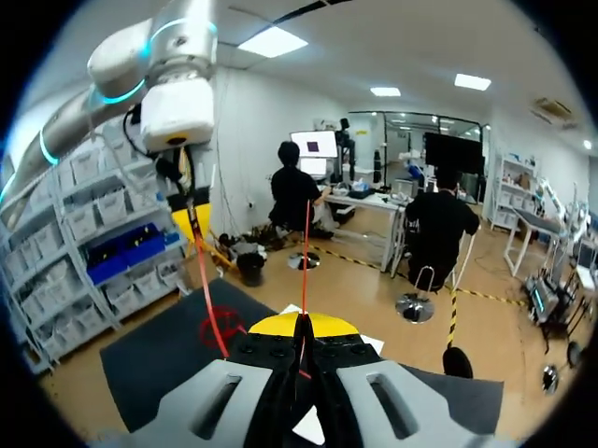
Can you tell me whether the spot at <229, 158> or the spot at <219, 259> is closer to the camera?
That would be the spot at <219, 259>.
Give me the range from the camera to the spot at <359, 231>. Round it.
3.0 m from the camera.
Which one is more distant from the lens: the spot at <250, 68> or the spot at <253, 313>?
Looks like the spot at <250, 68>.
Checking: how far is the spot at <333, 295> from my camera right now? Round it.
It's roughly 1.7 m from the lens.
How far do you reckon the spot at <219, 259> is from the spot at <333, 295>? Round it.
Around 1.3 m.
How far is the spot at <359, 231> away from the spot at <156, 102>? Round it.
My estimate is 3.0 m.
